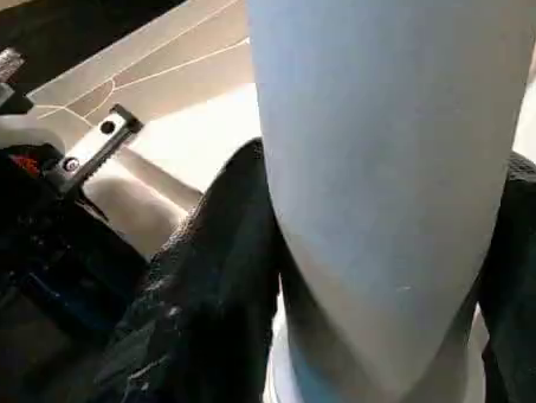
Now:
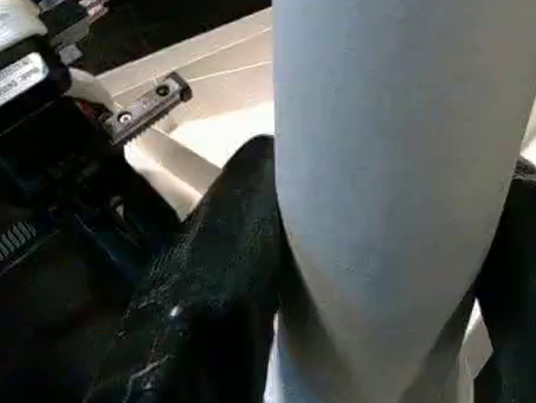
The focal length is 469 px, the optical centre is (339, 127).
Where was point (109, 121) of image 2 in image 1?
[55, 170]
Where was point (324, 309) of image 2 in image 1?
moved
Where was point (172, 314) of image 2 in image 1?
on the gripper
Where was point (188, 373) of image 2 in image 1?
on the gripper
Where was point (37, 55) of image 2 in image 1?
out of view
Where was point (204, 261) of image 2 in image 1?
on the gripper
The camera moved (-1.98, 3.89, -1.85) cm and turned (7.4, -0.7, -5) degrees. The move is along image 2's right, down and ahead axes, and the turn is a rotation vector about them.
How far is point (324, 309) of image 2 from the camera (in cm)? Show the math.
In image 1: it moved, so can't triangulate
Depth by eye ≈ 7.1 cm
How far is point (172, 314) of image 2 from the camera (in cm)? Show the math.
In image 1: it moves with the camera, so can't triangulate
Depth by eye ≈ 5.3 cm
